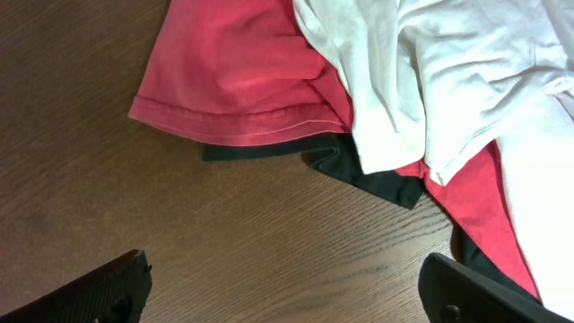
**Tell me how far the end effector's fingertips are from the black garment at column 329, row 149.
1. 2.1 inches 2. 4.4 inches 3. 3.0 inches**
2

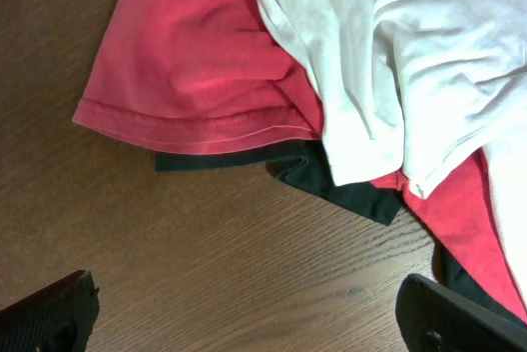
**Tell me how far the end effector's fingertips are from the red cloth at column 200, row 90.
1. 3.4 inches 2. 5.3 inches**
2

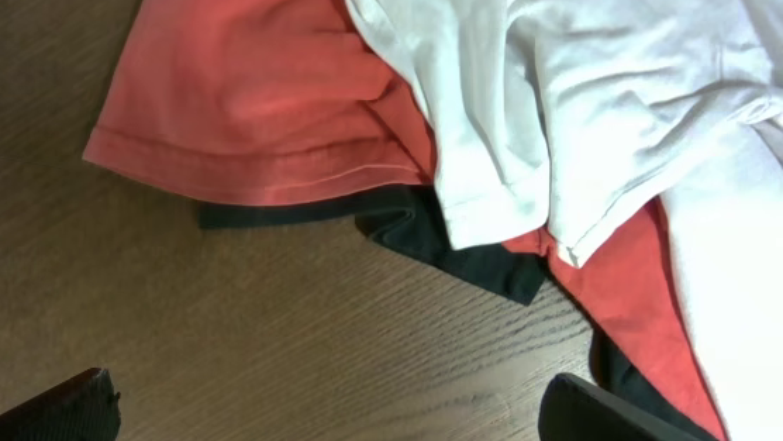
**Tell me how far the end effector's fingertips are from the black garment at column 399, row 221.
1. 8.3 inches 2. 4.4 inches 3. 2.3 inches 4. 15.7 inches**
2

